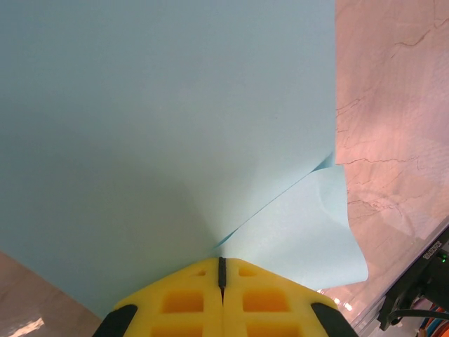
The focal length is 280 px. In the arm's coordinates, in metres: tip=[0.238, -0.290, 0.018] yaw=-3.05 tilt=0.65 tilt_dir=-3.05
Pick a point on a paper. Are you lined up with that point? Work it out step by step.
Paper: at (159, 119)
Where the gripper would land if lowered vertically: (218, 268)
Error right in the picture ≈ -0.016 m
Error up in the picture ≈ 0.056 m
Picture right, in the arm's axes = (cos(yaw), sin(yaw)) = (cos(-3.05), sin(-3.05)) = (-0.996, -0.091)
Picture up, in the arm's axes = (-sin(yaw), cos(yaw)) = (0.091, -0.996)
Move = error right × picture right + error up × picture up = -0.016 × (-0.996, -0.091) + 0.056 × (0.091, -0.996) = (0.021, -0.054) m
New position = tip + move = (0.238, -0.290) + (0.021, -0.054) = (0.259, -0.344) m
Length of the move = √(0.021² + (-0.054)²) = 0.058 m
Lined up (within 0.02 m)? 0.058 ≥ 0.02, so no
